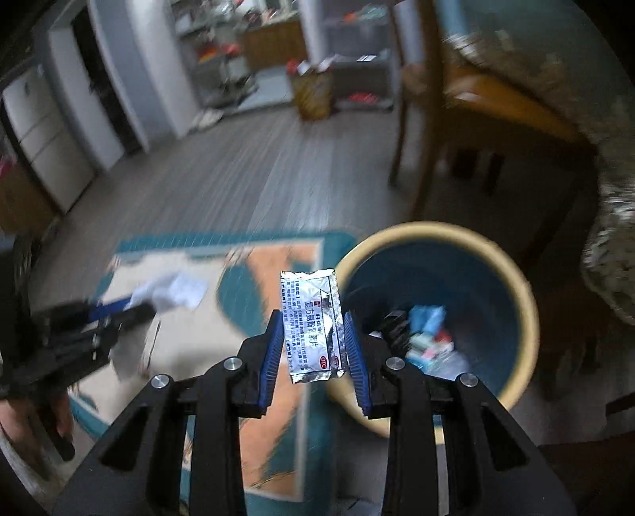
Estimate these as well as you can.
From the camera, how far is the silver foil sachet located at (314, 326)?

0.127m

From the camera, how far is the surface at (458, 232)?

0.283m

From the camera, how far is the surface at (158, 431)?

0.042m

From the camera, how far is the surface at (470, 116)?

0.247m

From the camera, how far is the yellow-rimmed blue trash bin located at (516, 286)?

0.223m

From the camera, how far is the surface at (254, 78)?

1.937m

